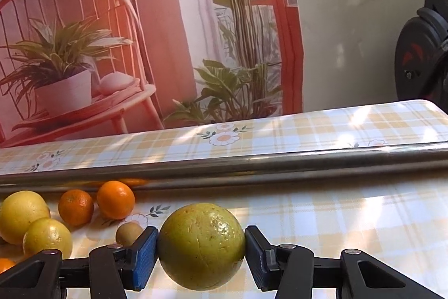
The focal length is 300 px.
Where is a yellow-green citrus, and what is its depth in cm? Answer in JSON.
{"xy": [201, 245], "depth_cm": 12.1}
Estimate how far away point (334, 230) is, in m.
0.213
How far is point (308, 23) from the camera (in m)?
1.099
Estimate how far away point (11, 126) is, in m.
0.609
